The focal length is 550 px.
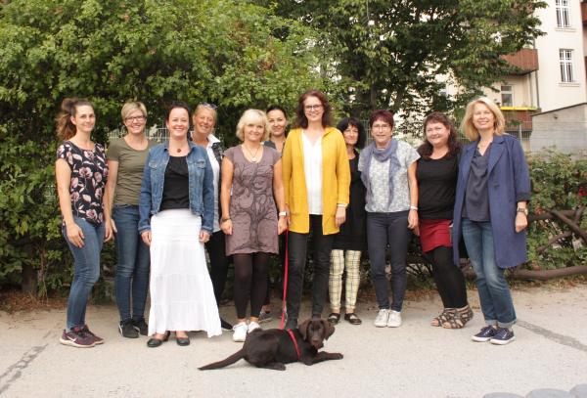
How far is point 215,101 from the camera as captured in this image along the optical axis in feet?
18.2

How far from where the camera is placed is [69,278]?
554 centimetres

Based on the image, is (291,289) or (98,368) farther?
(291,289)

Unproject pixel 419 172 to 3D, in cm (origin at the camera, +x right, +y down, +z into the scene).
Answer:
(115, -24, 508)

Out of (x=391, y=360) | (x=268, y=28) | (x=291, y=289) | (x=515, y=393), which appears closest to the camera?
(x=515, y=393)

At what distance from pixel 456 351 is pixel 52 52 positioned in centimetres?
423

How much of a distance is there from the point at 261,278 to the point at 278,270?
0.98 metres

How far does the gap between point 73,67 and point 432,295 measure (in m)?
4.39

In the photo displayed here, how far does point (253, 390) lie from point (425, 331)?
6.61ft

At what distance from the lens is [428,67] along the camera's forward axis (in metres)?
18.3

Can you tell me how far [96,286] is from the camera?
18.6ft

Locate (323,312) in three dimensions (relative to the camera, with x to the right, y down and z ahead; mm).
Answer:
(301, 1147, 5586)

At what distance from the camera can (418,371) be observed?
3855 millimetres

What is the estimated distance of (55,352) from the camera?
4293 millimetres

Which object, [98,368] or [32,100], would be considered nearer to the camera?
[98,368]

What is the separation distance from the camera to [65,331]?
4512 millimetres

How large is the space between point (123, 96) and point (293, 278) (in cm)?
239

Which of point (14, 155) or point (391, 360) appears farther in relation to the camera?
point (14, 155)

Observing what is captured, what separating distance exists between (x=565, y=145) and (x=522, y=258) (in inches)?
214

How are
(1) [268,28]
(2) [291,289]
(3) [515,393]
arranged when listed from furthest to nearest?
(1) [268,28] > (2) [291,289] > (3) [515,393]

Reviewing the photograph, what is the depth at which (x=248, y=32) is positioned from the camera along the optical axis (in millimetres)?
5707

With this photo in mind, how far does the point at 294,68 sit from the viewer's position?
5.84m

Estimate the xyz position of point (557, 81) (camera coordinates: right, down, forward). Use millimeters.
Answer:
(14701, -6546, 30828)
